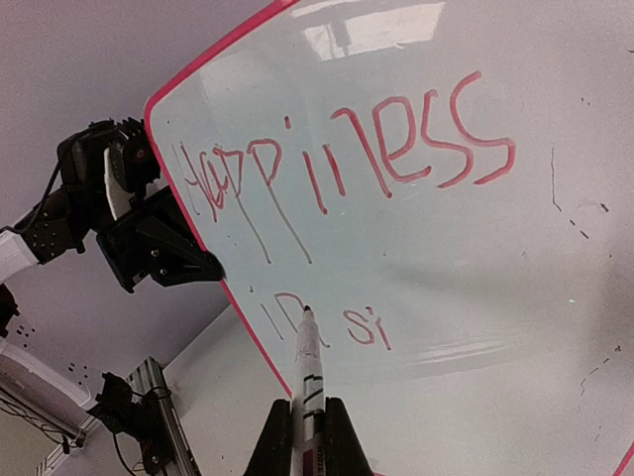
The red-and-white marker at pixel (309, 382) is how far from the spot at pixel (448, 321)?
9.2 centimetres

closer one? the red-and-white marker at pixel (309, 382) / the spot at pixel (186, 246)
the red-and-white marker at pixel (309, 382)

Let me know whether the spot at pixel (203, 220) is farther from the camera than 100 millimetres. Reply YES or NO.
YES

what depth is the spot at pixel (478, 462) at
22.3 centimetres

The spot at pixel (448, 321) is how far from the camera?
16.9 centimetres

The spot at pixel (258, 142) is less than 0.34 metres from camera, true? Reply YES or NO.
YES

